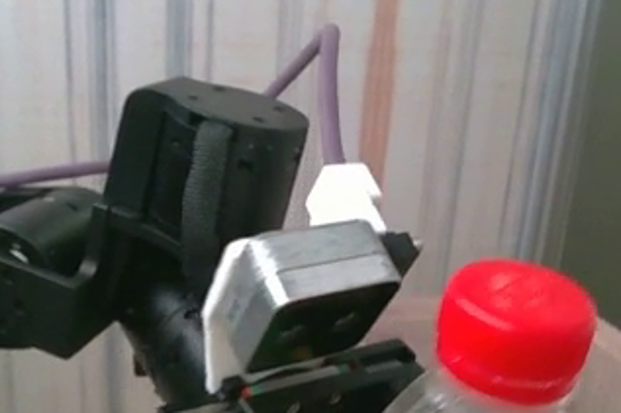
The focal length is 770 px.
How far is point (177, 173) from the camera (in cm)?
29.6
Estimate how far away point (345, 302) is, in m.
0.218
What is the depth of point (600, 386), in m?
0.691
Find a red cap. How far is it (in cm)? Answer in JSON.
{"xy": [514, 318], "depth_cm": 15.3}
